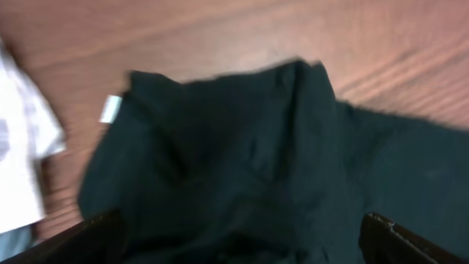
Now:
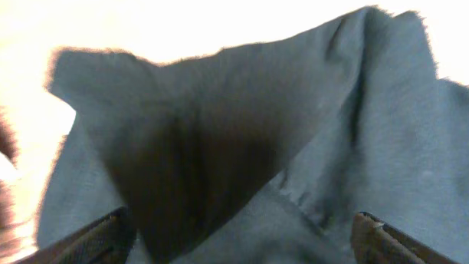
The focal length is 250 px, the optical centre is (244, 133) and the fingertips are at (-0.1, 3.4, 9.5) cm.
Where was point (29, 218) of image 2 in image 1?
[71, 184]
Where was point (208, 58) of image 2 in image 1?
[210, 82]
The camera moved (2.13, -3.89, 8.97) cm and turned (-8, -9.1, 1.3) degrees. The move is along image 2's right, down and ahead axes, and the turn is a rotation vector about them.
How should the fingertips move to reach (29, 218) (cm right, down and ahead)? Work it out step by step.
Same point in image 1: (71, 184)
Lens distortion: small
Corrected for the turn = (71, 184) rotated by (8, 9.1, -1.3) degrees = (127, 149)
Shift in x = 127 - 29 = 98 px
Pixels from centre = 127 - 244 = -117 px
Depth = (focal length * move right - pixels from centre * move ahead) / shift = (250 * 2.13 - (-117) * 8.97) / 98 = (532.5 - (-1049.49)) / 98 = 1581.99 / 98 = 16.1 cm
Right of the camera: about -14.0 cm
Down from the camera: about 5.5 cm
Offset = (right, down, depth) - fingertips = (-14.0, 5.5, 16.1) - (-0.1, 3.4, 9.5) = (-13.9, 2.1, 6.6) cm
Between the fingers? no
